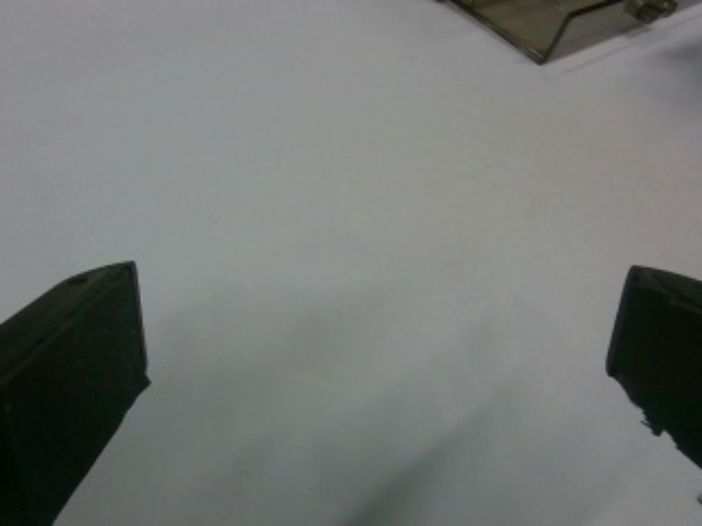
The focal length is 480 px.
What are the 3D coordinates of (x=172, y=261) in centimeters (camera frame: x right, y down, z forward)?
(-6.1, 0.0, 15.9)

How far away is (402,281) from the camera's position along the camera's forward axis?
0.170 m

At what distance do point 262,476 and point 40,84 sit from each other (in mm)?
194

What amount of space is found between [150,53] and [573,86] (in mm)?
231

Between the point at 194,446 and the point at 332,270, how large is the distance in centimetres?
7.2

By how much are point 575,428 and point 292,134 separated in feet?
0.512

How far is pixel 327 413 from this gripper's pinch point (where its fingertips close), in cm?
4.4

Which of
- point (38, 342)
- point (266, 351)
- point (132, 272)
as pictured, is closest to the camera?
point (38, 342)

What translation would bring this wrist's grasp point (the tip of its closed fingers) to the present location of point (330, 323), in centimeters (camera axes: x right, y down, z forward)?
(-1.2, 1.2, 4.1)

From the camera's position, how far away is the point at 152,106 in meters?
0.207

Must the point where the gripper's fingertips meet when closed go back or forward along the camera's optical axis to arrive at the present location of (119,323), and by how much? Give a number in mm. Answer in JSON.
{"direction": "back", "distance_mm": 34}

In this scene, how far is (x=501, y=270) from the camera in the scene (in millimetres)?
181

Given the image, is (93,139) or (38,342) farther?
(93,139)

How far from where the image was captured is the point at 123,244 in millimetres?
160

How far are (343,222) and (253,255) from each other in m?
0.038

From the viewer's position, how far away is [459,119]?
0.779ft

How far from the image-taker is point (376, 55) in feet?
0.860

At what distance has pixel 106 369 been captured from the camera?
76 millimetres

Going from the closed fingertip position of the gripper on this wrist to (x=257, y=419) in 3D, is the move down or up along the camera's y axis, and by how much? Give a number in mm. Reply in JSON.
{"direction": "down", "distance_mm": 36}

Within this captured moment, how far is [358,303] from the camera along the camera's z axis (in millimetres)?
162

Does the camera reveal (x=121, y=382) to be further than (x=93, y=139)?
No

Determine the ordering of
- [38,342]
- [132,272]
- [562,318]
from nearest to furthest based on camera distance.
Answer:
[38,342]
[132,272]
[562,318]

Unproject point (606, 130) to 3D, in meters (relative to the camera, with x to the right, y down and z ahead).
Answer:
(0.133, -0.069, 0.253)

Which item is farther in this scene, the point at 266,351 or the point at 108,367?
the point at 266,351

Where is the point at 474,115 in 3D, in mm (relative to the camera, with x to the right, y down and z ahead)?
(62, -75, 242)

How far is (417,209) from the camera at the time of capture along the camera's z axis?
0.636ft

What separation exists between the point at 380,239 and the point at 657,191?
5.59 inches
